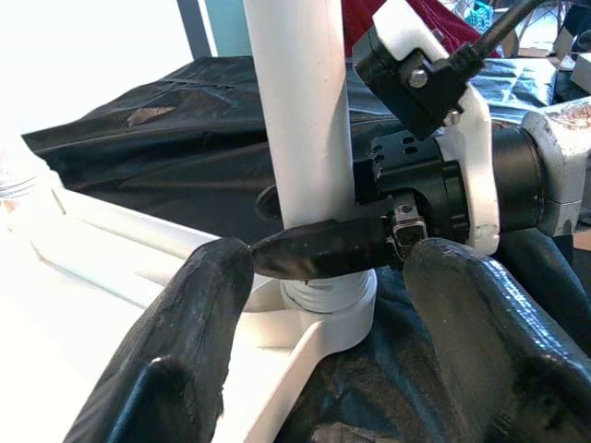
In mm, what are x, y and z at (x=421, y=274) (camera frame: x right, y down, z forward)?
(32, 14, 95)

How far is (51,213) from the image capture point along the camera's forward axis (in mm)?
312

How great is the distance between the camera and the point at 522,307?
6.4cm

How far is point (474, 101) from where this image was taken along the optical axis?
0.135 meters

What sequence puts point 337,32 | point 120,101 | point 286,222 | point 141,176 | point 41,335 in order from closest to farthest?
1. point 337,32
2. point 286,222
3. point 41,335
4. point 141,176
5. point 120,101

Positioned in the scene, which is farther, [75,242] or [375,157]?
[75,242]

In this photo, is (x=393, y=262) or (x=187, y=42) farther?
(x=187, y=42)

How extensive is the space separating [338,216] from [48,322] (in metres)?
0.208

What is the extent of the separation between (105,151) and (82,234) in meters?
0.126

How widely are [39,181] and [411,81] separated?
1.053 ft

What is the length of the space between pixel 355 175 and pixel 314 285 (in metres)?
0.058

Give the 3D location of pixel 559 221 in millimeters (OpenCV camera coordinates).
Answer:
(111, 0, 158)

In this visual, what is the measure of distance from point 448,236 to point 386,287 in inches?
3.34

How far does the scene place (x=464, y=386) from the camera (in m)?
0.075

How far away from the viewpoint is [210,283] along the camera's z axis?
75 millimetres

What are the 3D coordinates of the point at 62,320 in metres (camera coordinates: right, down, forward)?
(-0.153, 0.065, 0.246)

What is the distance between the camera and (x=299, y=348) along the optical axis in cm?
18.0

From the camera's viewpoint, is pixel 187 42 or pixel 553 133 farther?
pixel 187 42

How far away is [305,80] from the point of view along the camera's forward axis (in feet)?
0.463

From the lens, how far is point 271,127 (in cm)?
16.1

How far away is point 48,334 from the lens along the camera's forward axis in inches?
9.39

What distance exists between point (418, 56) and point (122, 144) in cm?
33.9

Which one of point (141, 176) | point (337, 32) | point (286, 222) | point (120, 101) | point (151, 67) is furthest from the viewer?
point (151, 67)
